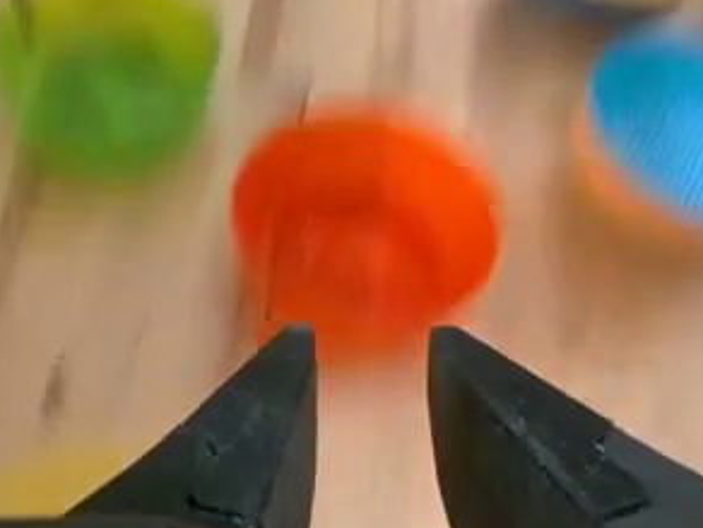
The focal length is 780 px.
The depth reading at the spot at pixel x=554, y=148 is 0.434 m.
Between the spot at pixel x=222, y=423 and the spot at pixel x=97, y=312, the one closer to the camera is the spot at pixel x=222, y=423.
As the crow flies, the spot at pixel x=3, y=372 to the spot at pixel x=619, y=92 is 0.320 m.
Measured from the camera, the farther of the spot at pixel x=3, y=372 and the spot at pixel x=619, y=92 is the spot at pixel x=619, y=92.
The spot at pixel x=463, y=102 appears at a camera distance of 0.441 m.
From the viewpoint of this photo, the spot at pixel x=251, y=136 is 0.406 m away.
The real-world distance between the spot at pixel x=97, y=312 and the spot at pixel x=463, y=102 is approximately 0.231 m.
